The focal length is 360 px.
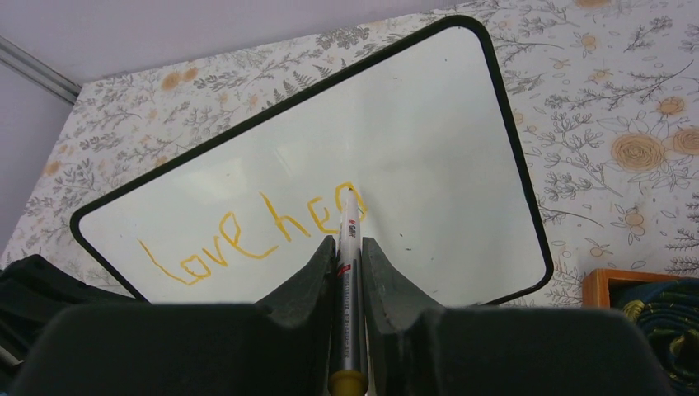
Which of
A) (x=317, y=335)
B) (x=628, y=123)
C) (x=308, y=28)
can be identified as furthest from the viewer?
(x=308, y=28)

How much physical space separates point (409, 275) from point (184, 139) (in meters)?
0.420

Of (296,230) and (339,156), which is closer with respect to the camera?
(339,156)

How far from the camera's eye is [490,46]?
195 mm

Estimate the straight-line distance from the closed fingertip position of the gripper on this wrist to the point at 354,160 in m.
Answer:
0.088

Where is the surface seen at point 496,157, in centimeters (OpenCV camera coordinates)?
(9.2, -2.8, 22.6)

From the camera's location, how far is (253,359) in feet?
0.127

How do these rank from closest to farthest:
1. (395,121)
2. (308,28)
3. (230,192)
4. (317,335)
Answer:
(317,335) → (395,121) → (230,192) → (308,28)

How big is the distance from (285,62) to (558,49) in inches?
13.93

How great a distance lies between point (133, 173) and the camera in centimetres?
53.6

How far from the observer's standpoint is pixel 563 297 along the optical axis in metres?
0.294

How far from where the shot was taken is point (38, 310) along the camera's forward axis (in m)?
0.239

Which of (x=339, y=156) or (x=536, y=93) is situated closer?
(x=339, y=156)

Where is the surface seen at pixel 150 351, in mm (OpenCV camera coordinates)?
(-18, 13, 31)

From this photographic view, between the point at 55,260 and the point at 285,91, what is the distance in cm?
41.8

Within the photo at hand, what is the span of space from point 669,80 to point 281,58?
1.515 ft

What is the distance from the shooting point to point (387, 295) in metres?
0.085

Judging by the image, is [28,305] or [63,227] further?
[63,227]

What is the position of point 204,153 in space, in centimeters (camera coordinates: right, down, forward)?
(-9.4, -3.0, 22.4)

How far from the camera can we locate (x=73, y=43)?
59.9 cm

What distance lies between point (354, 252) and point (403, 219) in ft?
0.363

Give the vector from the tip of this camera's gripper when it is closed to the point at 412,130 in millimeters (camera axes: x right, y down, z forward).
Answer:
(37, -62, 67)

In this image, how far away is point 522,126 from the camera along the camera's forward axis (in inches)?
14.34

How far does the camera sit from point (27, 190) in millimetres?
639

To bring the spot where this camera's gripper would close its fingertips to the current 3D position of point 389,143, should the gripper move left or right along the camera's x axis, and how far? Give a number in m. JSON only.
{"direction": "right", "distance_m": 0.023}

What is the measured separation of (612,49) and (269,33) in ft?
1.460

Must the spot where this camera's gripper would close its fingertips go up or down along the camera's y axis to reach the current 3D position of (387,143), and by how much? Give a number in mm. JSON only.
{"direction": "up", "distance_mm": 54}
